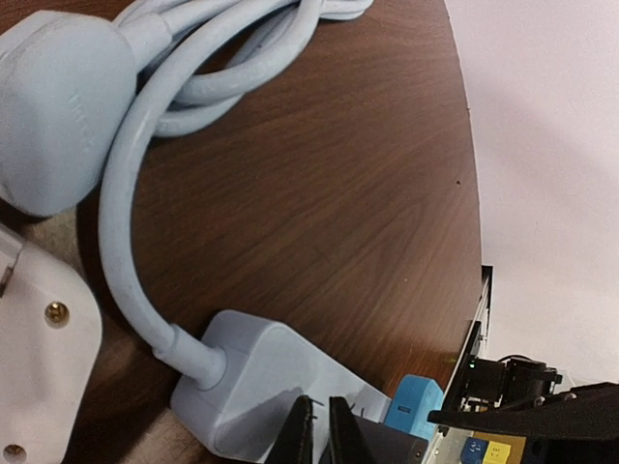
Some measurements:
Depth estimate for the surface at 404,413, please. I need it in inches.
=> It's 6.1 inches away.
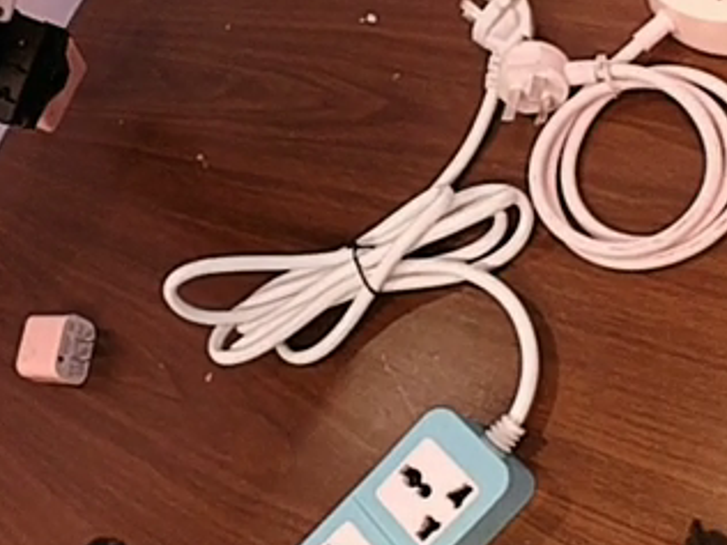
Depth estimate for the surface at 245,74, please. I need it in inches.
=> It's 20.1 inches away.
